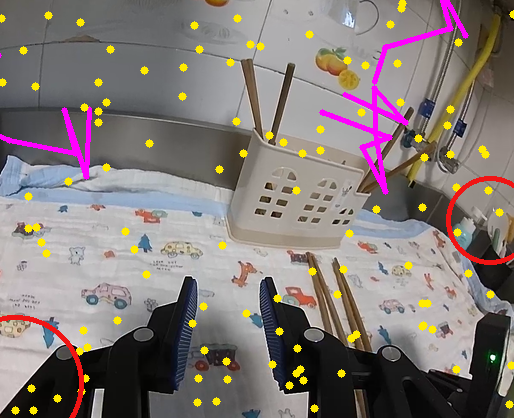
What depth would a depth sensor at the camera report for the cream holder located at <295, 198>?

about 33.0 centimetres

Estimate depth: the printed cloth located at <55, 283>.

about 19.7 centimetres

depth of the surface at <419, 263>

about 47.0 centimetres

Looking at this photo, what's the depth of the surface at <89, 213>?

about 29.7 centimetres

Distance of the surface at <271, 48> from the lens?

about 35.0 centimetres

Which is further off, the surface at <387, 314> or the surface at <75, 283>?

the surface at <387, 314>

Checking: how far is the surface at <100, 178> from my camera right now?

about 33.4 centimetres

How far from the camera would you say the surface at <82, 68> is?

about 28.3 centimetres

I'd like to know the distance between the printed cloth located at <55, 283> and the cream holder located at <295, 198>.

about 29.6 centimetres

